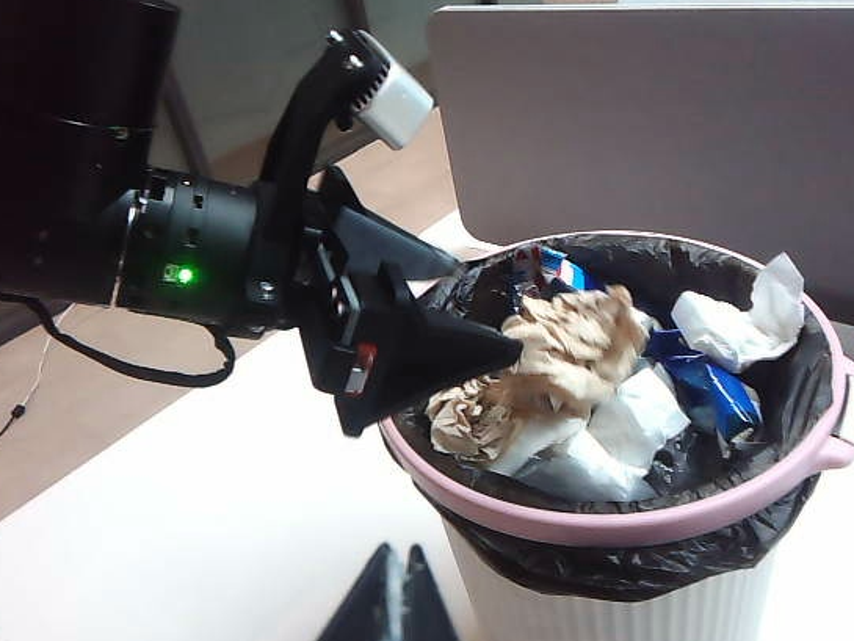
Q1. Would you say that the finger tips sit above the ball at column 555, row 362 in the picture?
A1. no

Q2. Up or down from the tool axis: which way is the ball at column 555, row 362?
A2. down

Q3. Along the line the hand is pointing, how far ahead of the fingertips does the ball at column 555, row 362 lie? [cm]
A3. 20.5 centimeters

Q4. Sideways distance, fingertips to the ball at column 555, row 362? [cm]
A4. 4.9 centimeters right

